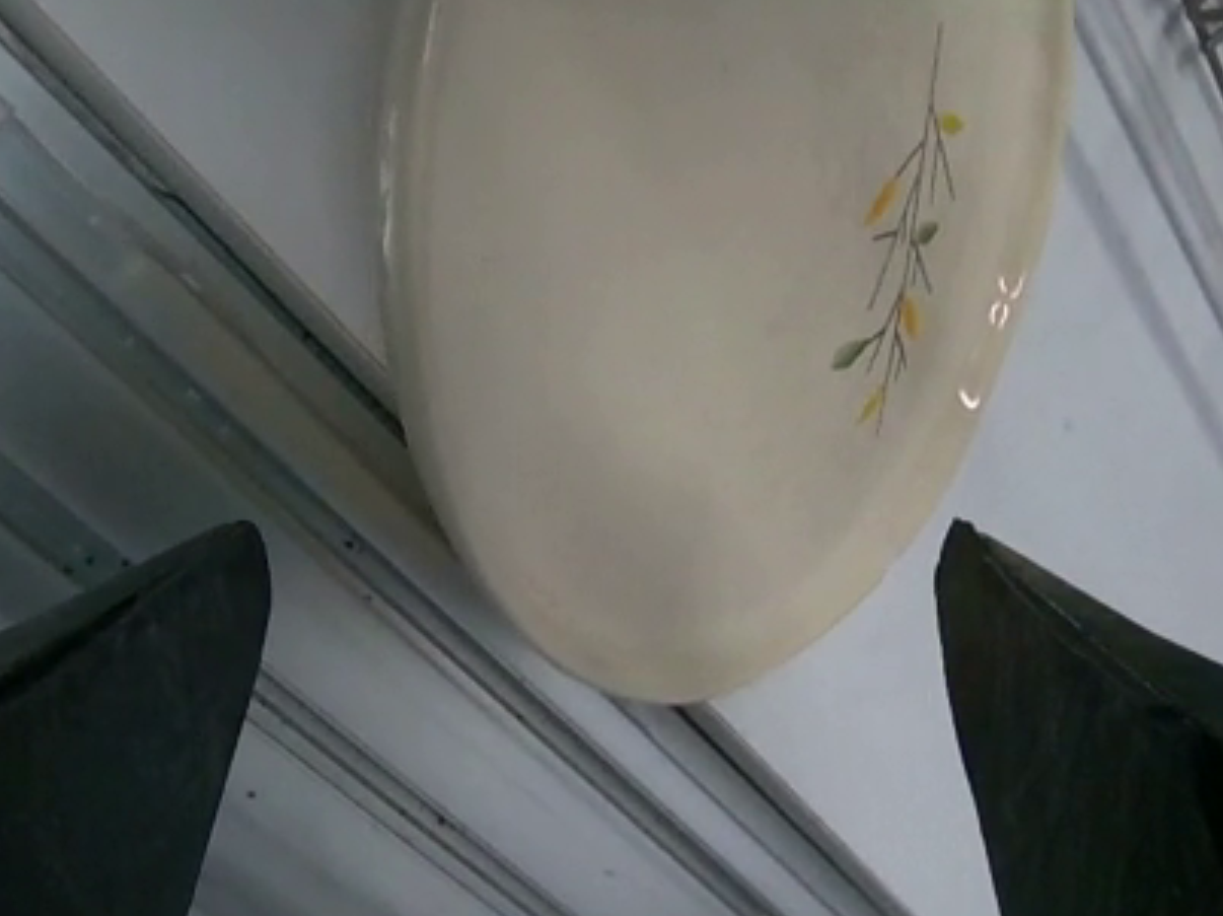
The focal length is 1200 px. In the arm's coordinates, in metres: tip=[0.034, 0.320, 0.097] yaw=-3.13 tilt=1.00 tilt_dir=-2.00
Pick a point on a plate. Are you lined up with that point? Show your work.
Plate: pixel (707, 147)
Going straight down, the gripper lands at: (446, 529)
Error right in the picture ~ 0.054 m
Error up in the picture ~ 0.066 m
Picture right, in the arm's axes = (cos(yaw), sin(yaw)) = (cos(-3.13), sin(-3.13)) = (-1.000, -0.012)
Picture up, in the arm's axes = (-sin(yaw), cos(yaw)) = (0.012, -1.000)
Move = error right * picture right + error up * picture up = 0.054 * (-1.000, -0.012) + 0.066 * (0.012, -1.000) = (-0.053, -0.067) m
Target = tip + move = (0.034, 0.320) + (-0.053, -0.067) = (-0.019, 0.253) m
Distance to move = sqrt((-0.053)**2 + (-0.067)**2) = 0.085 m
Lined up (within 0.02 m)? 0.085 >= 0.02, so no
